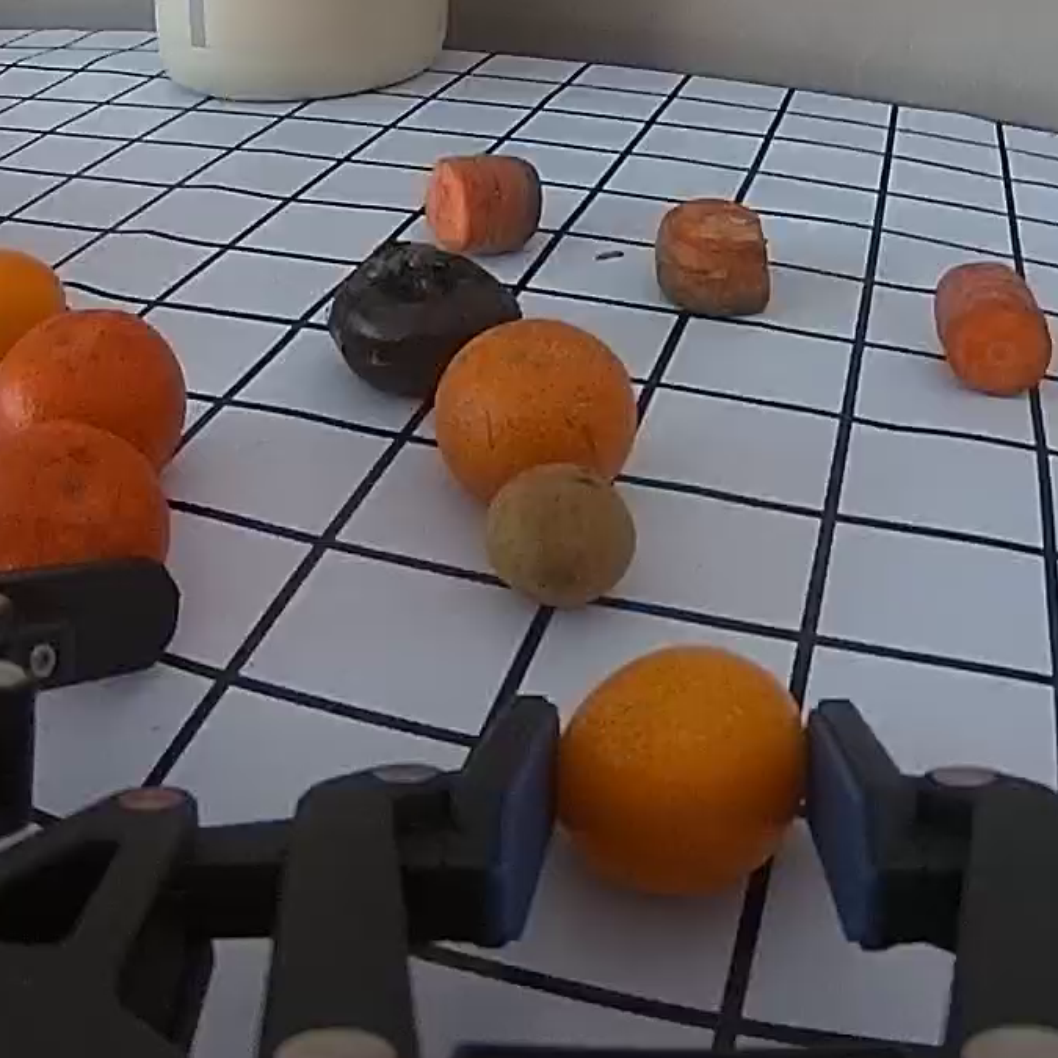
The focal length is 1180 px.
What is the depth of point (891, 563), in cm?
23.1
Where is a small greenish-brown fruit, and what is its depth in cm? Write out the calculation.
Location: (558, 527)
Endpoints: (486, 534), (634, 534)
Size in pixels = 634 - 486 = 148 px
True size ≈ 2.6 cm
Distance = focal length · true size / size in pixels = 1180 · 2.6 / 148 = 20.7 cm
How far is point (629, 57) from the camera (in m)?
0.554
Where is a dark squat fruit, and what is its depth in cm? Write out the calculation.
Location: (411, 301)
Endpoints: (350, 368), (473, 260)
Size in pixels = √((473 - 350)² + (368 - 260)²) = 164 px
True size ≈ 3.8 cm
Distance = focal length · true size / size in pixels = 1180 · 3.8 / 164 = 27.3 cm
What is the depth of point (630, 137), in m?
0.437
